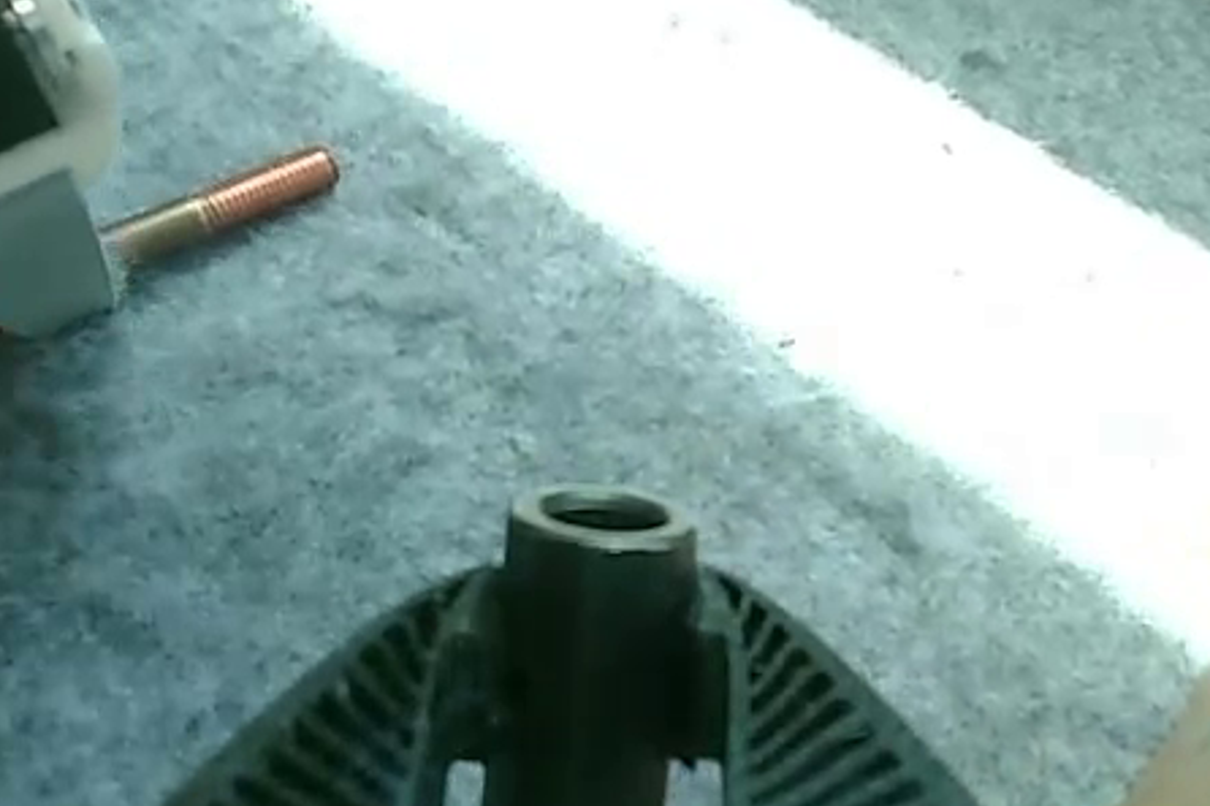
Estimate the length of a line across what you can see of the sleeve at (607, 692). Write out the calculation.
Real size ≈ 2.0 cm
Edge pixels: (501, 683), (701, 700)
Size in pixels = √((701 − 501)² + (700 − 683)²) = 201 px
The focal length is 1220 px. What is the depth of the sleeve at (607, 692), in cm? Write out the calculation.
Distance from the camera = focal length × real size ÷ size in pixels = 1220 × 2.0 ÷ 201 = 12.1 cm
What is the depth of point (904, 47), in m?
0.30
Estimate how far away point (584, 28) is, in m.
0.29
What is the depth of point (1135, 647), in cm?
22.7
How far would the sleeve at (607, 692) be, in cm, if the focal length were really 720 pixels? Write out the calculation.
Distance from the camera = focal length × real size ÷ size in pixels = 720 × 2.0 ÷ 201 = 7.2 cm
